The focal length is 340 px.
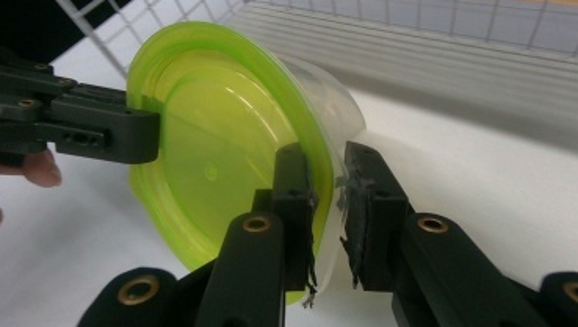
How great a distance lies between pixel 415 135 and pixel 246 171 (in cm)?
12.2

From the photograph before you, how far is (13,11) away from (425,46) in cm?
72.5

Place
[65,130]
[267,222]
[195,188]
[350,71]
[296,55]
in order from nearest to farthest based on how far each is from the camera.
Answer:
[267,222] < [65,130] < [195,188] < [350,71] < [296,55]

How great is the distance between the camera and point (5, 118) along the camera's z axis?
0.441ft

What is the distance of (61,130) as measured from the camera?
0.130 m

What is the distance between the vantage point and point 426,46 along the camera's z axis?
25.1cm

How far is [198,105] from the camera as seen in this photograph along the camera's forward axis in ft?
0.458

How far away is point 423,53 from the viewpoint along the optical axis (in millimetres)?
247

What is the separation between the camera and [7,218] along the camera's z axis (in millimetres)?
282

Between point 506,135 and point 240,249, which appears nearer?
point 240,249

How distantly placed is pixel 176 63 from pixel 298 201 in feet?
0.307

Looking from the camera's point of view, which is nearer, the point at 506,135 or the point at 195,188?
the point at 195,188

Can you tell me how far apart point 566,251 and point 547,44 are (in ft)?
0.473

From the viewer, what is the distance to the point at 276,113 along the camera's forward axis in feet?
0.400

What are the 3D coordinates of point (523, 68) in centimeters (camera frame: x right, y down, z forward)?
(15.2, -6.2, 21.7)

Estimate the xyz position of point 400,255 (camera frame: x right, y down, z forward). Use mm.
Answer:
(25, 21, 76)

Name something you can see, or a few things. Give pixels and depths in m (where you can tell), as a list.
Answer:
- clear container [332,110]
- lid [210,140]: 0.142 m

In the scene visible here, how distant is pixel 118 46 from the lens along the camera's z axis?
405 millimetres
